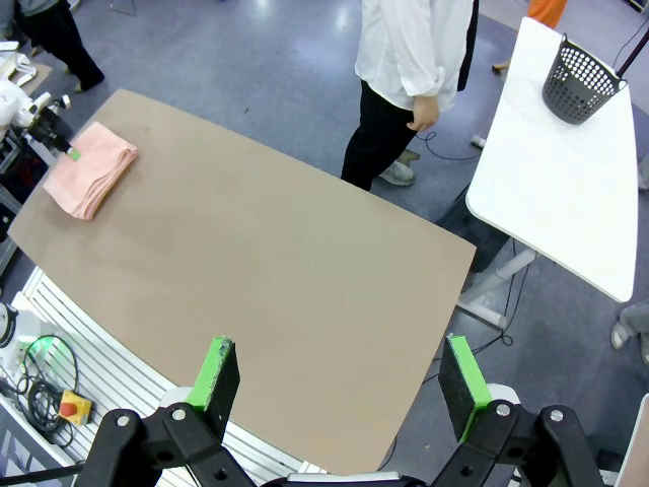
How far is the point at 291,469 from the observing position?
29.57 inches

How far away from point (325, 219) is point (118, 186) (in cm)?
56.6

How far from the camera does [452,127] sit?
6.832 feet

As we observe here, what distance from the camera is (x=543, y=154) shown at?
95.5 centimetres

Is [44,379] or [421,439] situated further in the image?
[421,439]

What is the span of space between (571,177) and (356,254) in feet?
2.408

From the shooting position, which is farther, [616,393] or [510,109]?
[616,393]

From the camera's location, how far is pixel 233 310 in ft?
2.485

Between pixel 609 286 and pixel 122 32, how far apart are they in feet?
11.919

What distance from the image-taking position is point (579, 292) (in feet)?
5.573

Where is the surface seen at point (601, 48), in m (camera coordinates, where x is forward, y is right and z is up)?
(2.282, 2.525, 1.850)

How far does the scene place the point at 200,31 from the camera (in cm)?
238.6

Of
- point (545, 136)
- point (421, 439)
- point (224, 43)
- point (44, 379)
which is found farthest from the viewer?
point (224, 43)

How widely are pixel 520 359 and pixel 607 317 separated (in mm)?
689

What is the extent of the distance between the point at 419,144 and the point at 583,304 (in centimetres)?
133.0

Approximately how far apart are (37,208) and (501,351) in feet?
6.474

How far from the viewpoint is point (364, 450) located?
2.162 ft

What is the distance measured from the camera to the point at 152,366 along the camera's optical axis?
705mm

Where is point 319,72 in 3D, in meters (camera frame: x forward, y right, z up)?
(2.208, -0.044, 1.162)

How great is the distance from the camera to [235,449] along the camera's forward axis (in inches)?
30.10

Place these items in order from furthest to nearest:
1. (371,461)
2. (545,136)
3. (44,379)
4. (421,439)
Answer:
1. (421,439)
2. (545,136)
3. (44,379)
4. (371,461)

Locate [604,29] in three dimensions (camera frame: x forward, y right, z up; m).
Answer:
(2.124, 2.484, 1.963)

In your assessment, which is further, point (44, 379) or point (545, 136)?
point (545, 136)
